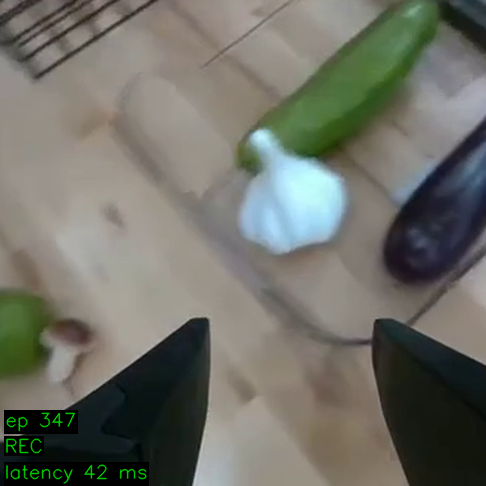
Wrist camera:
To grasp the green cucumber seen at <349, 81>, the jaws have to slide right.
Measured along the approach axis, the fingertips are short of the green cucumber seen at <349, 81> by 211mm.
